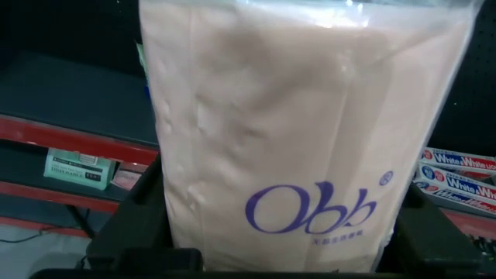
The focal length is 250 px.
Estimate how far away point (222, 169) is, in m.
0.07
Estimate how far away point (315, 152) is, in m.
0.06
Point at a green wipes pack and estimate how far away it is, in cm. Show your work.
Location: (76, 167)
Edges: (46, 160), (112, 176)
Apparent size = sqrt((112 - 46)^2 + (176 - 160)^2) = 68 px
Actual size ≈ 18.8 cm
Distance = focal length * actual size / apparent size = 250 * 18.8 / 68 = 69.1 cm
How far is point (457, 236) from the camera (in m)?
0.07
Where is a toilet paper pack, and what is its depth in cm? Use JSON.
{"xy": [300, 84], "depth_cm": 5.2}
